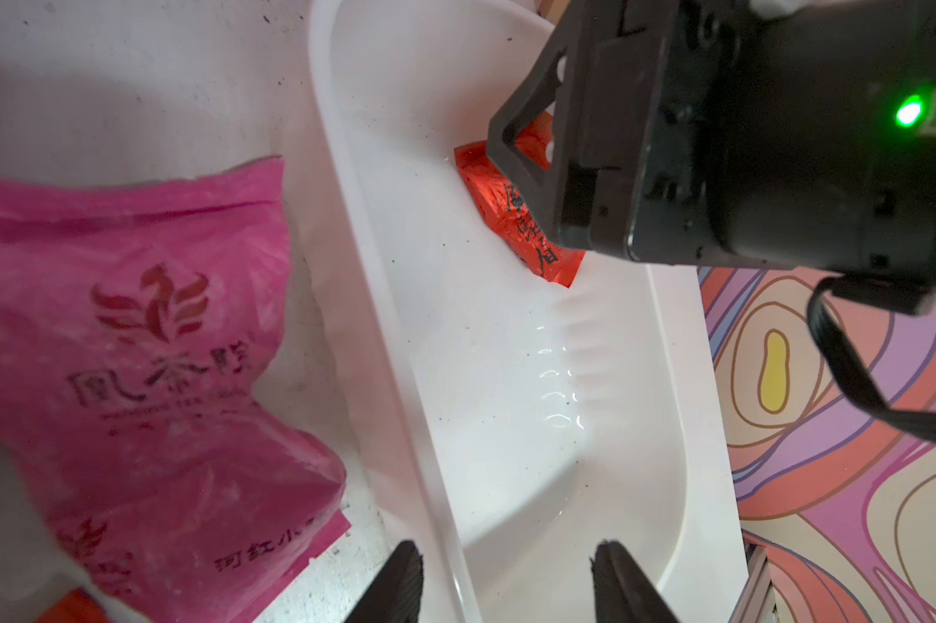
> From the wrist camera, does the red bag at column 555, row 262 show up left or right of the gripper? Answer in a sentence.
For alignment with the red bag at column 555, row 262, the direction of travel is right.
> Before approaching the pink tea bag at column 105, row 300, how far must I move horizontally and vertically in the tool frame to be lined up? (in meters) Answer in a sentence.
To line the gripper up with the pink tea bag at column 105, row 300 in its own frame, it should move 0.100m left and 0.050m up.
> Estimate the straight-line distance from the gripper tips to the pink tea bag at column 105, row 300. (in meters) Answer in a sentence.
The gap between the jaw tips and the pink tea bag at column 105, row 300 is about 0.116m.
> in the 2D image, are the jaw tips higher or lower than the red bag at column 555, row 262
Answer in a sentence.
The jaw tips are lower in the 2D image.
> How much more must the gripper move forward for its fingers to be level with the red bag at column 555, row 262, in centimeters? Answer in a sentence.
The approach-axis offset between the TCP and the red bag at column 555, row 262 is 16.6cm.
